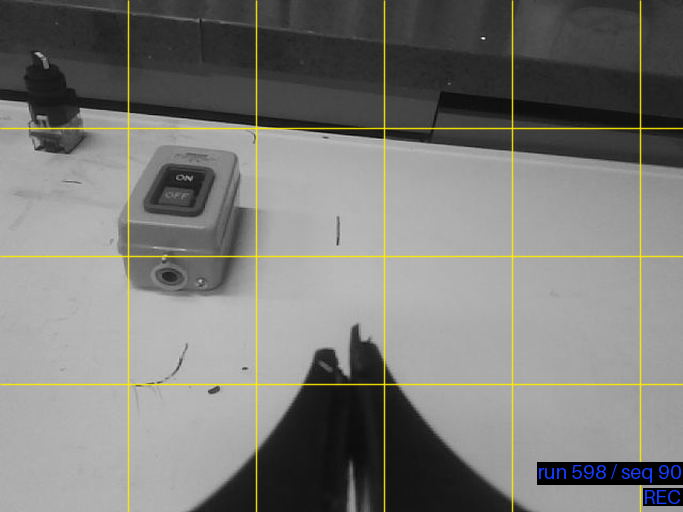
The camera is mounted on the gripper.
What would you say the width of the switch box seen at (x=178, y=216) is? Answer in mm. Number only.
68
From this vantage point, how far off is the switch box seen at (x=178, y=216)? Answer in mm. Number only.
301
